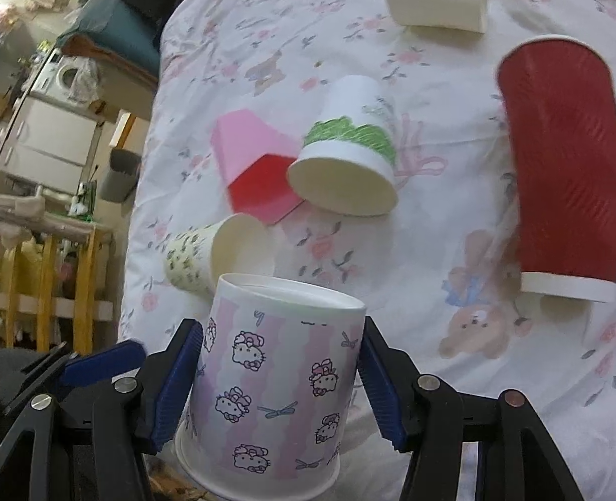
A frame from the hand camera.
Tell me the distance from the viewpoint to the spot at pixel (x=282, y=269). Measure in millimetres. Answer in JSON.
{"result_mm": 243}

ok so the spot at pixel (x=462, y=282) and the spot at pixel (x=73, y=174), which one is further away from the camera in this shot
Answer in JSON.
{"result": "spot at pixel (x=73, y=174)"}

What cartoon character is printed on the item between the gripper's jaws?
Hello Kitty

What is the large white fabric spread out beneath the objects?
a tablecloth

Let me know the depth of the spot at pixel (x=114, y=153). Measure in millimetres. Answer in JSON.
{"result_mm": 1278}

Now determine: the spot at pixel (x=186, y=106) or the Hello Kitty cup at (x=274, y=378), which is farther from the camera? Answer in JSON.
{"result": "spot at pixel (x=186, y=106)"}

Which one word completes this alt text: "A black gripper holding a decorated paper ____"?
cup

